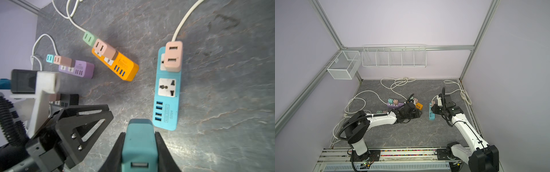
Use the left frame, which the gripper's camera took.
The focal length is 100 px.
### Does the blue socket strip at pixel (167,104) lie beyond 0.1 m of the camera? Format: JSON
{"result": true}

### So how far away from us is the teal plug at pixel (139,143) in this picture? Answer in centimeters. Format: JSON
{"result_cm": 7.2}

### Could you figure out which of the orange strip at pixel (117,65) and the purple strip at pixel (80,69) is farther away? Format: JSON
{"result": "purple strip"}

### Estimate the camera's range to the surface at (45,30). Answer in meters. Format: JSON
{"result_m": 0.523}

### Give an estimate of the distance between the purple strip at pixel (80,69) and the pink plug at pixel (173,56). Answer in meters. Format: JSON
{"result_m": 0.300}

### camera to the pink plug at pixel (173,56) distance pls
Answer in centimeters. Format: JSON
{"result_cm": 15.3}

